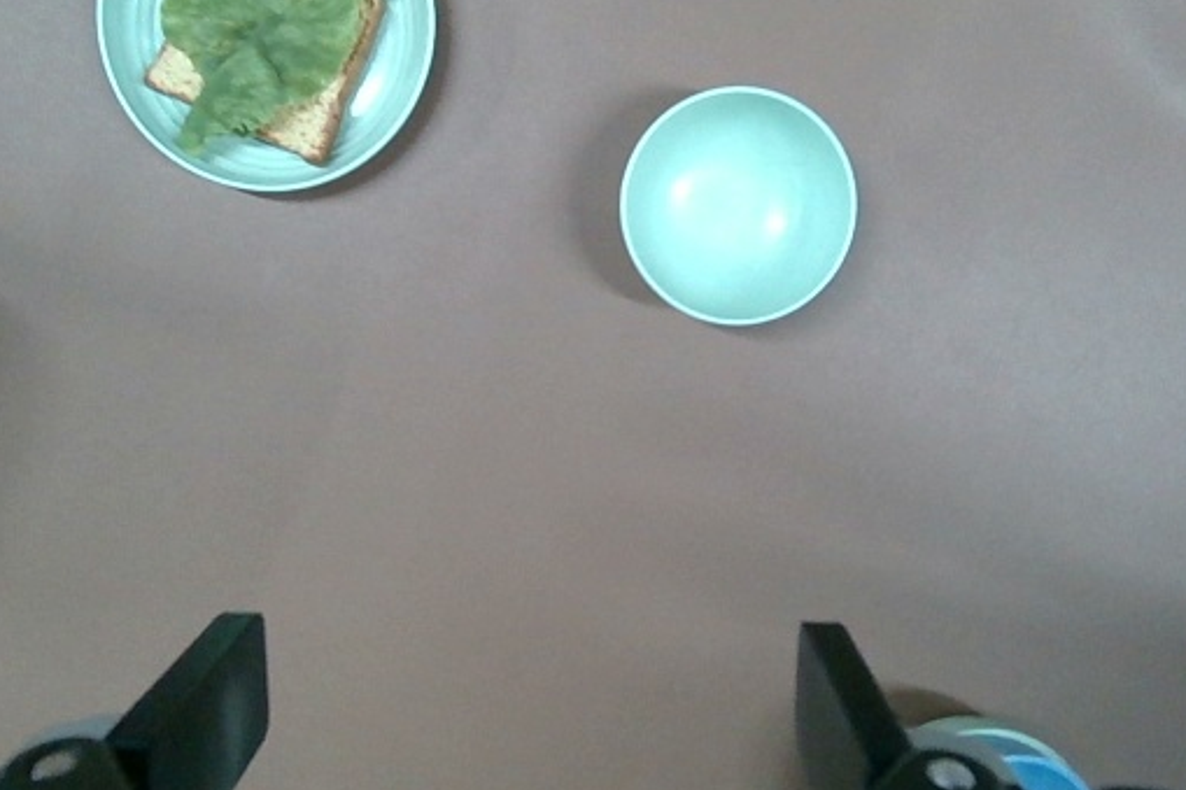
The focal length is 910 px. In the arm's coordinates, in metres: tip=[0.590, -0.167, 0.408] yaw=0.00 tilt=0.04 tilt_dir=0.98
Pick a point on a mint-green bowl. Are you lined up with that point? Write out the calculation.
Mint-green bowl: at (739, 189)
Spot straight below the gripper: (560, 393)
Error right in the image ≈ 0.115 m
Error up in the image ≈ 0.125 m
Image right, in the arm's axes = (cos(yaw), sin(yaw)) = (cos(0.00), sin(0.00)) = (1.000, 0.000)
Image up, in the arm's axes = (-sin(yaw), cos(yaw)) = (0.000, 1.000)
Move = error right · image right + error up · image up = 0.115 · (1.000, 0.000) + 0.125 · (0.000, 1.000) = (0.115, 0.125) m
Target = tip + move = (0.590, -0.167) + (0.115, 0.125) = (0.705, -0.042) m
Length of the move = √(0.115² + 0.125²) = 0.170 m
Lined up (within 0.02 m)? 0.170 ≥ 0.02, so no
